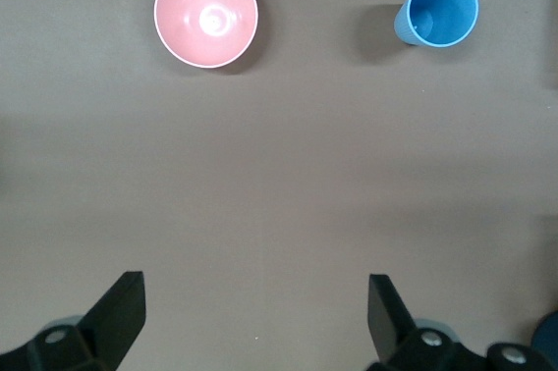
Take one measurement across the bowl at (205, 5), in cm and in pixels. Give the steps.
Actual size: about 13.5 cm
Edge pixels: (154, 13), (257, 13)
Size in pixels = 257 - 154 = 103 px
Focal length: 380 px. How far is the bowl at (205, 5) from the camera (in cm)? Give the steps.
Distance = focal length * actual size / size in pixels = 380 * 13.5 / 103 = 49.8 cm
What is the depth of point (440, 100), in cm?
55.3
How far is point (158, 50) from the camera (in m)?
0.55
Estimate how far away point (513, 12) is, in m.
0.53
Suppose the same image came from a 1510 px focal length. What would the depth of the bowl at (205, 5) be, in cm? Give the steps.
Distance = focal length * actual size / size in pixels = 1510 * 13.5 / 103 = 197.9 cm
